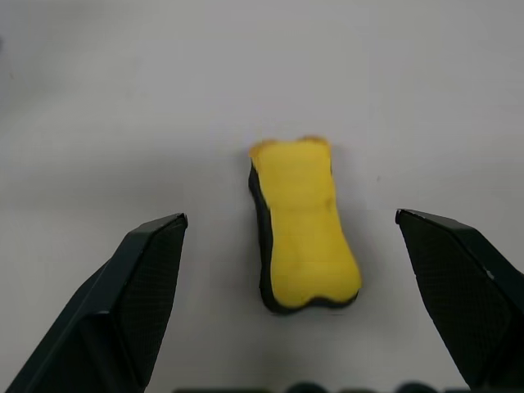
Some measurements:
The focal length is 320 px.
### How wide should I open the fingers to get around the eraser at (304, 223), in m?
Around 0.037 m across.

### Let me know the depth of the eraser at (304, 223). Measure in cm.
The camera is 13.8 cm from the eraser at (304, 223).

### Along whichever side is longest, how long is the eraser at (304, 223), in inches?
It measures roughly 3.0 in.

